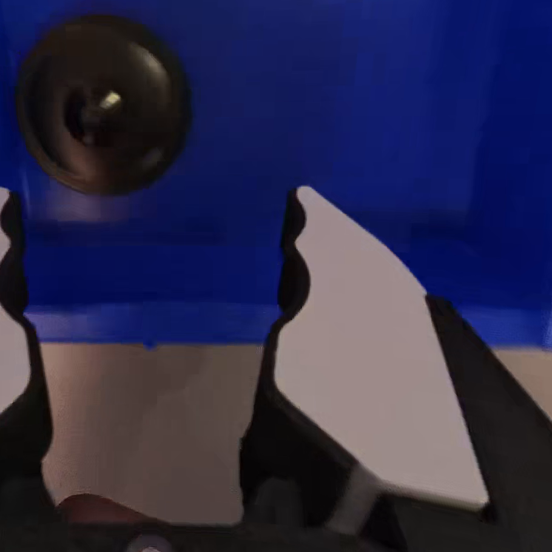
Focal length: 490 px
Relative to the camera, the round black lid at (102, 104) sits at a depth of 6.2 in.
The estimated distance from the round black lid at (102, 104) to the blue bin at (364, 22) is 4.0 in.
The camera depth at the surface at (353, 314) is 3.6 in.
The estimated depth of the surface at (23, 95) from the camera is 6.1 in.
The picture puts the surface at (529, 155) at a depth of 7.3 in.
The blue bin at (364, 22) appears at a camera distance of 7.3 in.
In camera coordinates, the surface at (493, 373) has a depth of 3.4 in.
